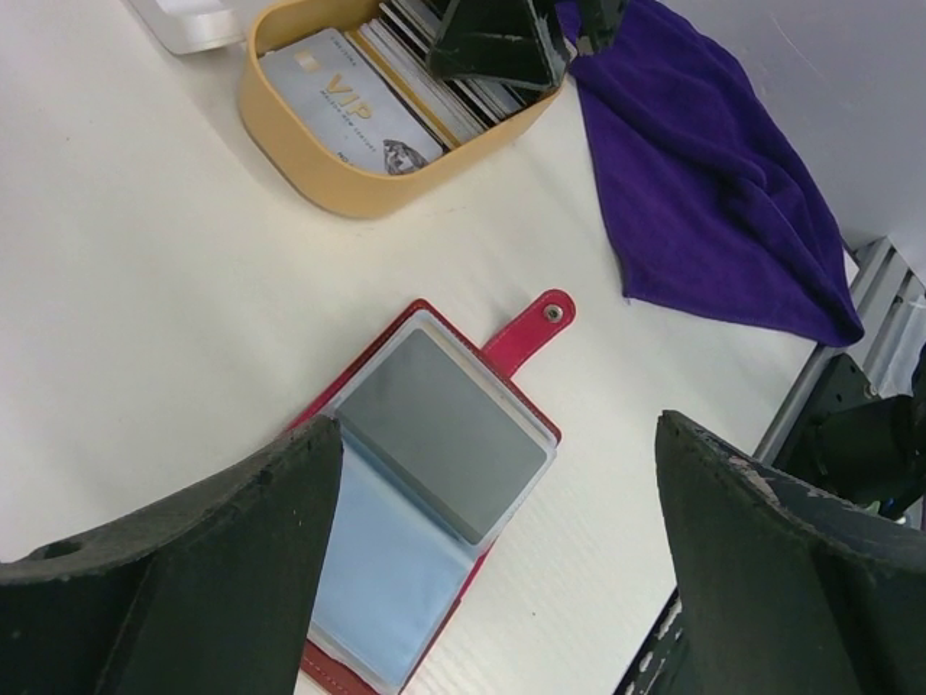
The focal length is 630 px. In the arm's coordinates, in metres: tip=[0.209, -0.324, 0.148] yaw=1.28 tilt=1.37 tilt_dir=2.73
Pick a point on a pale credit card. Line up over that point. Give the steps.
Pale credit card: at (360, 122)
Going straight down, the gripper lands at: (337, 526)
Gap right in the picture ≈ -0.020 m (as if seen from straight overhead; perspective puts the point's pixel right of the landing spot)
Gap up in the picture ≈ 0.181 m
Picture right, in the arm's axes = (cos(yaw), sin(yaw)) = (cos(1.28), sin(1.28)) = (0.287, 0.958)
Picture up, in the arm's axes = (-sin(yaw), cos(yaw)) = (-0.958, 0.287)
Move = gap right × picture right + gap up × picture up = -0.020 × (0.287, 0.958) + 0.181 × (-0.958, 0.287) = (-0.179, 0.033) m
Goal = tip + move = (0.209, -0.324) + (-0.179, 0.033) = (0.030, -0.291) m
Length of the move = √((-0.179)² + 0.033²) = 0.182 m
Lined up to begin with (within 0.02 m)? 0.182 ≥ 0.02, so no
